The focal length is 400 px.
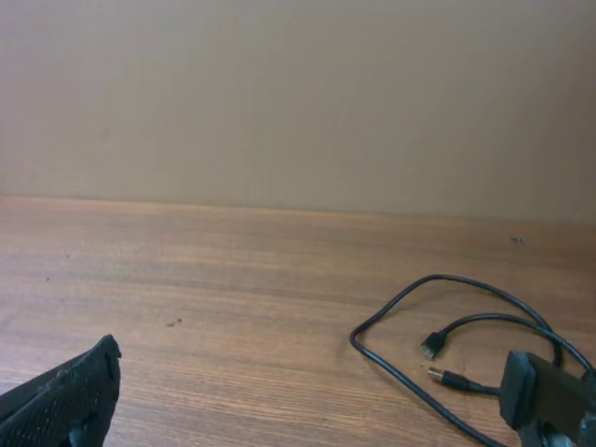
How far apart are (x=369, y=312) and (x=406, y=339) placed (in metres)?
0.051

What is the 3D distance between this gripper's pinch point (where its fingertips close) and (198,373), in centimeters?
27.9

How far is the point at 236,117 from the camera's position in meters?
0.606

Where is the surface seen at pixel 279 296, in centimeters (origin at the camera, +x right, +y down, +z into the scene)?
(-1.9, 7.9, 43.8)

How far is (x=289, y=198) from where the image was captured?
646 millimetres

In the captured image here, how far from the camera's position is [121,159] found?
678 mm

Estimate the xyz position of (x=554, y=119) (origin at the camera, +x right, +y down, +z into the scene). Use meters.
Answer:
(0.341, -0.138, 0.515)

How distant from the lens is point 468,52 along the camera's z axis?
50.2cm

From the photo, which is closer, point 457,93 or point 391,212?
point 457,93

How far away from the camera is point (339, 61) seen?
541 mm

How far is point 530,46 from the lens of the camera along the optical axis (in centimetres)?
48.4

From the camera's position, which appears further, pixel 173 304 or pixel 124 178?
pixel 124 178

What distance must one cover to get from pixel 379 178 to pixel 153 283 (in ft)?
1.132

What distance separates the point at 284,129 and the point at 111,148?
0.297m

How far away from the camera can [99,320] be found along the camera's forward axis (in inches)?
16.29

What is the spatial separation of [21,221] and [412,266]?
596mm

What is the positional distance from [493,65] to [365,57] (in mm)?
164

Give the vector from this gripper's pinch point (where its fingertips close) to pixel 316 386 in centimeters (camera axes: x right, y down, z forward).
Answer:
(1.1, 9.7, 22.9)

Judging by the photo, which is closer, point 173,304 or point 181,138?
point 173,304

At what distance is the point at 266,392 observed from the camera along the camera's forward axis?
0.322m

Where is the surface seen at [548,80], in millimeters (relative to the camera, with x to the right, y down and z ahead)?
(321, -183, 496)

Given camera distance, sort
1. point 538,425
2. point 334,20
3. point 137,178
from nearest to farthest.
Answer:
point 538,425 < point 334,20 < point 137,178

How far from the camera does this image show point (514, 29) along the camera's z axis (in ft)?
1.576

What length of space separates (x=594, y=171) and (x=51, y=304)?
2.287 feet

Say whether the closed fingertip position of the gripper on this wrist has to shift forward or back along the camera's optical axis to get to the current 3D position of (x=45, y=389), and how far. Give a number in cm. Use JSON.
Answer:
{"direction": "back", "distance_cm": 2.3}

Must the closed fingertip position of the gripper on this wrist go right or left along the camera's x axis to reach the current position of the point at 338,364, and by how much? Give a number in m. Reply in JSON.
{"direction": "right", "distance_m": 0.031}

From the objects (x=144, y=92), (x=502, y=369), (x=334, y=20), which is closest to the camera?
(x=502, y=369)
